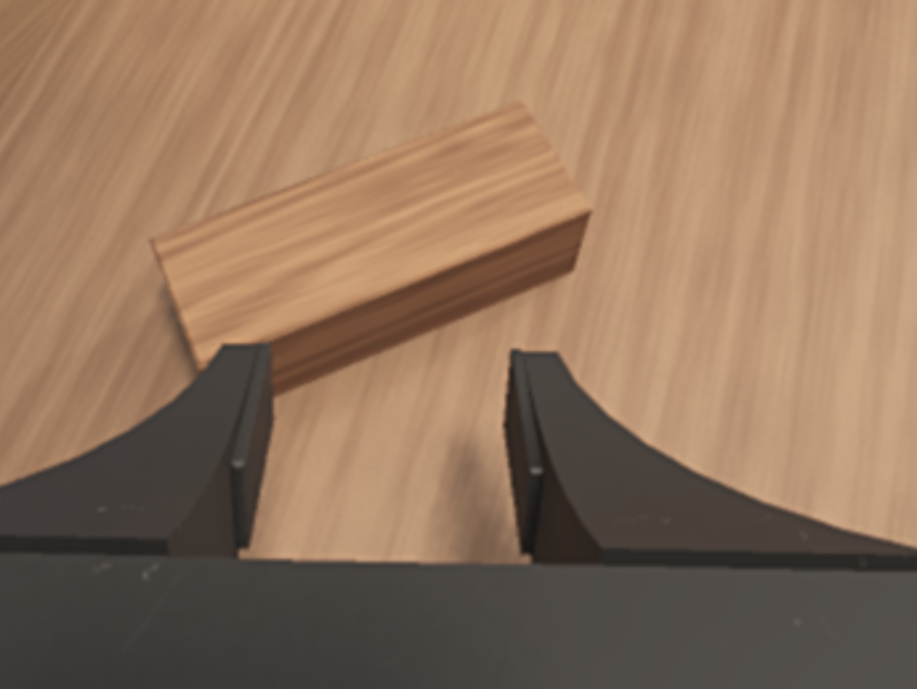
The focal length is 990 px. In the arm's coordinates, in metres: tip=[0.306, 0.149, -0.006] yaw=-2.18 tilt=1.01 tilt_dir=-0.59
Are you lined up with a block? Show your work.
Block: pixel (378, 248)
Spot straight below the gripper: (395, 482)
Offset right in the picture ≈ -0.003 m
Offset up in the picture ≈ 0.036 m
Picture right, in the arm's axes = (cos(yaw), sin(yaw)) = (cos(-2.18), sin(-2.18)) = (-0.572, -0.820)
Picture up, in the arm's axes = (-sin(yaw), cos(yaw)) = (0.820, -0.572)
Move = offset right × picture right + offset up × picture up = -0.003 × (-0.572, -0.820) + 0.036 × (0.820, -0.572) = (0.031, -0.018) m
Target = tip + move = (0.306, 0.149) + (0.031, -0.018) = (0.337, 0.131) m
Length of the move = √(0.031² + (-0.018)²) = 0.036 m
Lined up (within 0.02 m)? 0.036 ≥ 0.02, so no
